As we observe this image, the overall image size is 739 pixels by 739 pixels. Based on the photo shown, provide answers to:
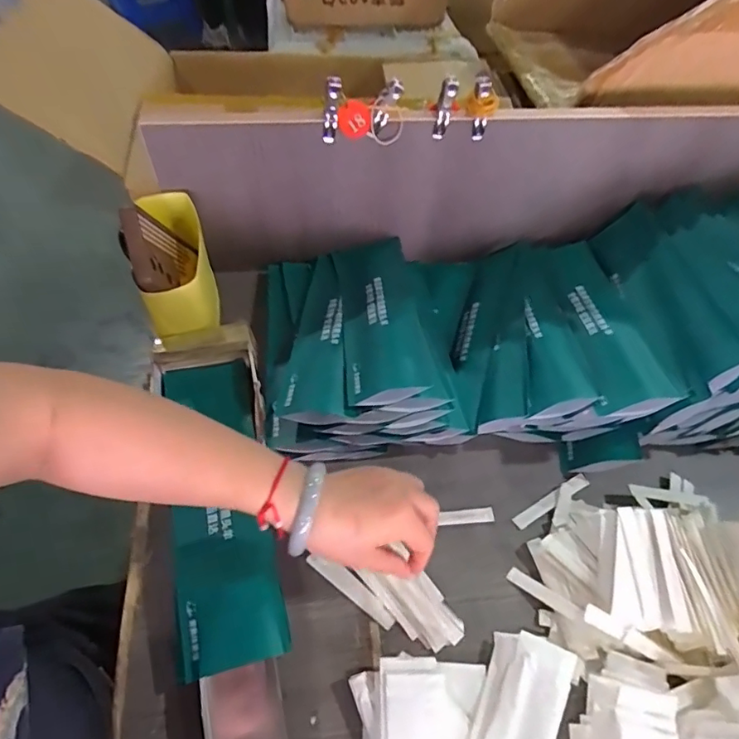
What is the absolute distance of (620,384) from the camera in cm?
48.1

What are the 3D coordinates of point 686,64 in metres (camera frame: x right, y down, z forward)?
(0.380, -0.366, 0.618)

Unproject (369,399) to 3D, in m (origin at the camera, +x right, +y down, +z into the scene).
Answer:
(0.000, 0.027, 0.453)

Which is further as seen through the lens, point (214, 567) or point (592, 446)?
point (592, 446)

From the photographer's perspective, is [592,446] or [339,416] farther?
[592,446]

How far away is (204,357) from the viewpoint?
1.732 ft

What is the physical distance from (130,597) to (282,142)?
0.459m

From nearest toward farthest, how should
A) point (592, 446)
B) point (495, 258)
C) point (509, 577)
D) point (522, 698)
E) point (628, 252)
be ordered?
point (522, 698) < point (509, 577) < point (592, 446) < point (628, 252) < point (495, 258)

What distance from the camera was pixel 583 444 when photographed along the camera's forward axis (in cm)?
52.8

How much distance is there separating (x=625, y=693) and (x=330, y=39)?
111.2 cm

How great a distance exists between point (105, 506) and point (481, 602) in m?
1.082

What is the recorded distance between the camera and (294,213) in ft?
2.089

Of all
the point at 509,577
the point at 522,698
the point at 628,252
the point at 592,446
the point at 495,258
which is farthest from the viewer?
the point at 495,258

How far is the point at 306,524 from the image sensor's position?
367 mm

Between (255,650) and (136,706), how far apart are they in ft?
0.347

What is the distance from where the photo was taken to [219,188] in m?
0.603

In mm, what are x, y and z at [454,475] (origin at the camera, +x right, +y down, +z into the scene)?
(86, 107, 521)

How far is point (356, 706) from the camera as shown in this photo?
0.392 metres

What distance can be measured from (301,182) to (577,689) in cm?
55.7

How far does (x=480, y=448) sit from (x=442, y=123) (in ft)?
1.120

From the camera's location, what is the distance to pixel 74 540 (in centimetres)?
120.8

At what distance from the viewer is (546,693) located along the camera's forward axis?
0.382m

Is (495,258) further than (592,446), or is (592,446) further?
(495,258)
